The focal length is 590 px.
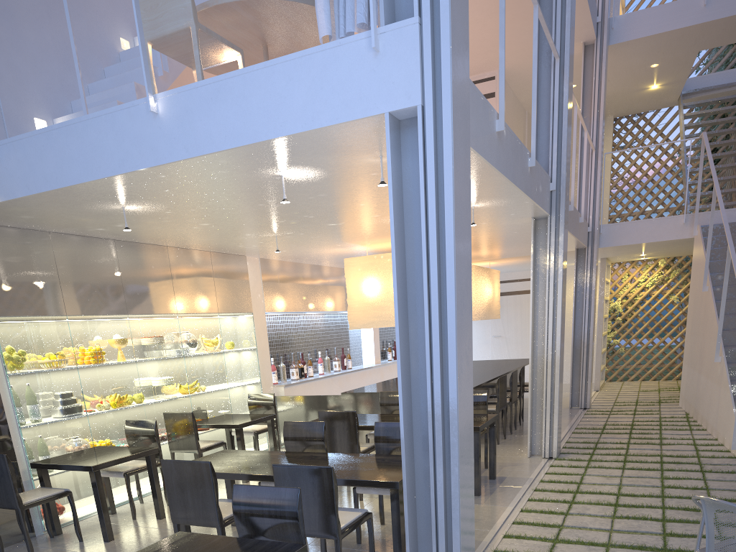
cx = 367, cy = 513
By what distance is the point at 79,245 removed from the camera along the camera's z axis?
2607 mm

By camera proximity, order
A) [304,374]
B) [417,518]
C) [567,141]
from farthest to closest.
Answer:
[304,374], [567,141], [417,518]

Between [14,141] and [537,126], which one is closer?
[14,141]

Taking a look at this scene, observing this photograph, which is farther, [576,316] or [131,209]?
[576,316]

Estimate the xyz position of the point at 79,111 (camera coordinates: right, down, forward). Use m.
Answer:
(-1.17, -1.63, 2.40)

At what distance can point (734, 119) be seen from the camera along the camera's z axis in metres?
5.04

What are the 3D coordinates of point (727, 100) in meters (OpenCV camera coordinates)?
(3.16, -3.65, 5.21)

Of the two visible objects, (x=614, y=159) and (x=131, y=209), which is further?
(x=614, y=159)

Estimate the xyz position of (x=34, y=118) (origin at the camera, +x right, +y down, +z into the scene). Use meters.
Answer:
(-1.35, -1.60, 2.40)

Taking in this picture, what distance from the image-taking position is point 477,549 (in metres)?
2.06

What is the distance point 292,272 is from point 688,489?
9.67 feet

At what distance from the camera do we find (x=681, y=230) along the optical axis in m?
4.36

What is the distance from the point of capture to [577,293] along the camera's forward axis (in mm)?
4690

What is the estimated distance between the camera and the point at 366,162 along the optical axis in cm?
175

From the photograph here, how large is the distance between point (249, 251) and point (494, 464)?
193cm

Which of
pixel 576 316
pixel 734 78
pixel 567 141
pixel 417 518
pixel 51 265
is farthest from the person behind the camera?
pixel 734 78

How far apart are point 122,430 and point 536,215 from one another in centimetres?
229

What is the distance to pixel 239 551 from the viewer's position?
50.1 inches

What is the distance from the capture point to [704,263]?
13.1 feet

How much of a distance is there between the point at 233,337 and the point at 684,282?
495cm

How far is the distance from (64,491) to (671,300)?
6.15 metres

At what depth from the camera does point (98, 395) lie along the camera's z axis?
108 inches

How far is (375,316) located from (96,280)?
159cm
